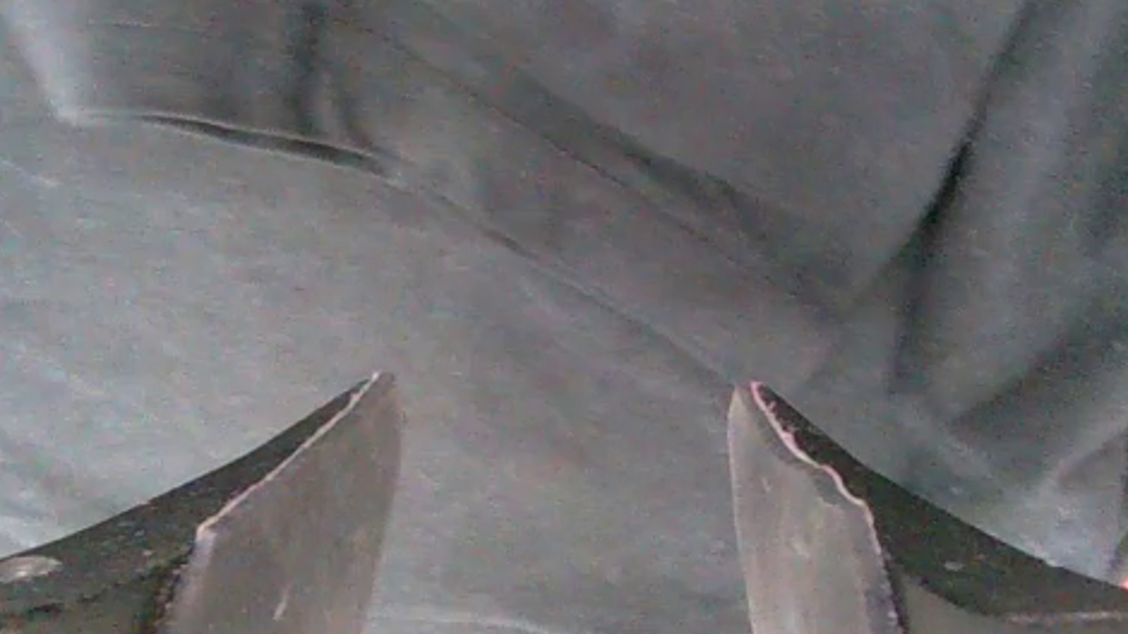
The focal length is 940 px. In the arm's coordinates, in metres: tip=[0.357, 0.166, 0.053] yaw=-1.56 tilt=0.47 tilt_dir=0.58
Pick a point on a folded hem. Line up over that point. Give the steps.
Folded hem: at (318, 70)
Going straight down, the gripper lands at: (619, 303)
Error right in the picture ≈ -0.055 m
Error up in the picture ≈ 0.043 m
Picture right, in the arm's axes = (cos(yaw), sin(yaw)) = (cos(-1.56), sin(-1.56)) = (0.011, -1.000)
Picture up, in the arm's axes = (-sin(yaw), cos(yaw)) = (1.000, 0.011)
Move = error right × picture right + error up × picture up = -0.055 × (0.011, -1.000) + 0.043 × (1.000, 0.011) = (0.042, 0.055) m
Target = tip + move = (0.357, 0.166) + (0.042, 0.055) = (0.399, 0.221) m
Distance to move = √(0.042² + 0.055²) = 0.069 m
Lined up before moving (within 0.02 m)? 0.069 ≥ 0.02, so no
